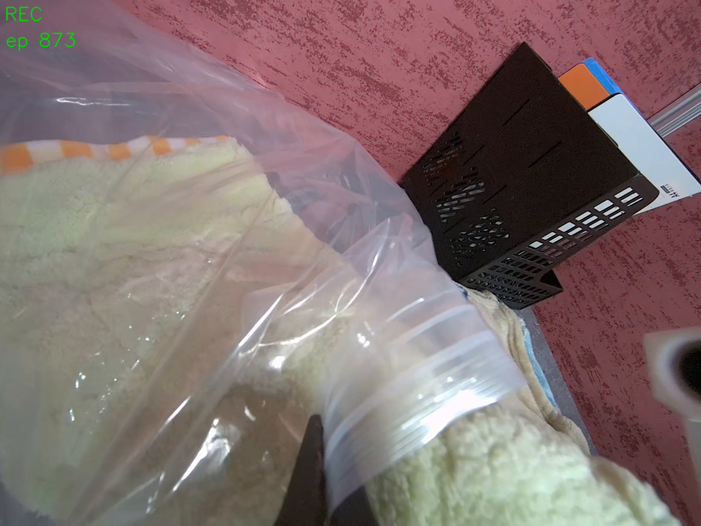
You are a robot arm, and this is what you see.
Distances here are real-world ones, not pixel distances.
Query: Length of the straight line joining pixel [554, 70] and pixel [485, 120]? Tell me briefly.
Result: Approximately 0.14m.
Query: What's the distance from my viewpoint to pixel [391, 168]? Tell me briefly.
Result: Approximately 0.62m.
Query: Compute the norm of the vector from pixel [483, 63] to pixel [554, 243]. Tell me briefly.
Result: Around 0.28m.
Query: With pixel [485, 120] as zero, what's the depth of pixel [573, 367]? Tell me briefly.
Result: The gap is 0.19m.
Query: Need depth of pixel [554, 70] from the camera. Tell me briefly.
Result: Somewhere near 0.51m.
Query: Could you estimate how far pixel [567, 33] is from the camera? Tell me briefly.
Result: 0.46m, roughly.
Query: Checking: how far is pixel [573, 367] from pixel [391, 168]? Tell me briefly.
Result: My estimate is 0.57m.
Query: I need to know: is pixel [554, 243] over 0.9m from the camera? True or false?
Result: False.
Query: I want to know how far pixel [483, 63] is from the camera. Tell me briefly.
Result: 0.48m, roughly.
